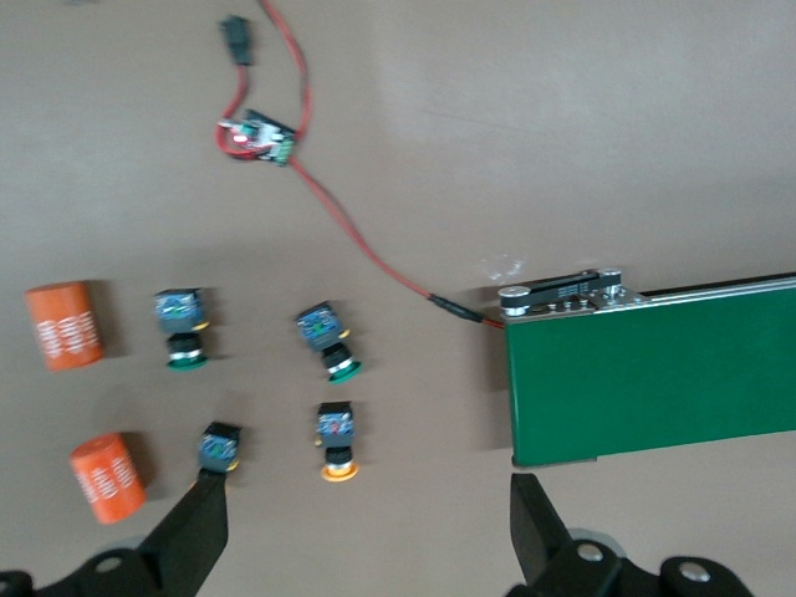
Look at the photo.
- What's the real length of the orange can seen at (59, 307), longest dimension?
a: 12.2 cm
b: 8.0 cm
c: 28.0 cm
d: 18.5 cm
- b
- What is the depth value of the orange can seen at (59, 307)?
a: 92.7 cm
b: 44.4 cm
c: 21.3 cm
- b
